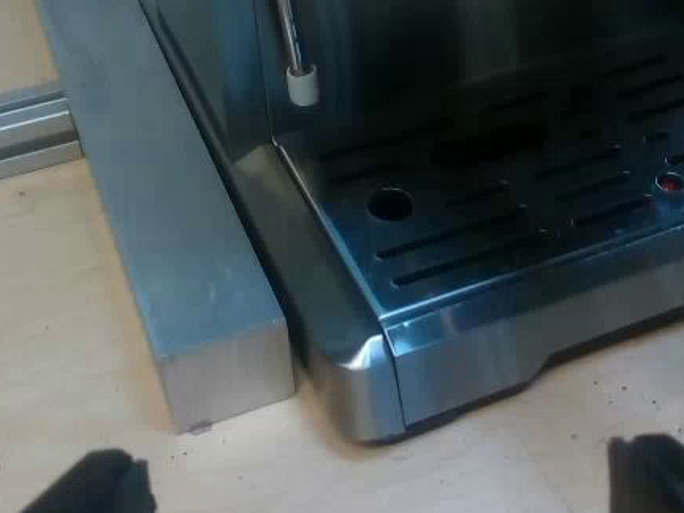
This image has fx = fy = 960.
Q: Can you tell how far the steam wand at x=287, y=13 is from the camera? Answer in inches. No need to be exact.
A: 15 inches.
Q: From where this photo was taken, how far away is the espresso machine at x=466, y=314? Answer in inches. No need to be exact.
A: 14 inches.
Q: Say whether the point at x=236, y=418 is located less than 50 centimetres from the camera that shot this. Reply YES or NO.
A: YES.
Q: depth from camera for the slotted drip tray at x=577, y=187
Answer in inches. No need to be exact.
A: 16 inches.
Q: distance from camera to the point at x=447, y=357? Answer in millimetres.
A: 358 millimetres.
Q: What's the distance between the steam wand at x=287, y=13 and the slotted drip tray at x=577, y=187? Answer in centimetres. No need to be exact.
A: 14 centimetres.
